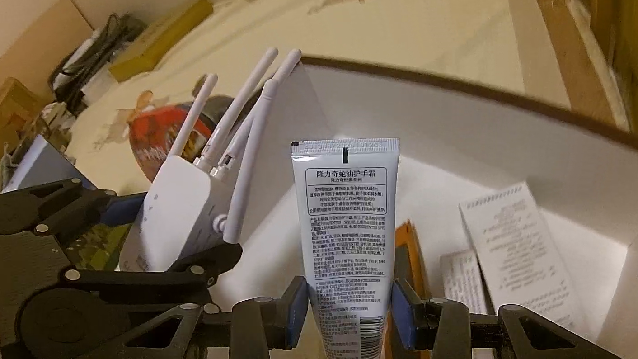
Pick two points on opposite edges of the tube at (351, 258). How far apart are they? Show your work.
Physical size ≈ 3.7 cm
Opposite edges: (302, 258), (394, 258)
Apparent size = 394 - 302 = 92 px
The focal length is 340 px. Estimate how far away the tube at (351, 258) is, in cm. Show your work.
Depth = focal length * physical size / apparent size = 340 * 3.7 / 92 = 13.7 cm
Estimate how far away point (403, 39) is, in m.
0.49
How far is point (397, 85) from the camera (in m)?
0.26
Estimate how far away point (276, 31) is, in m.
0.67
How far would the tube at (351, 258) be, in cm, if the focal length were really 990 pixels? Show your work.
Depth = focal length * physical size / apparent size = 990 * 3.7 / 92 = 39.8 cm
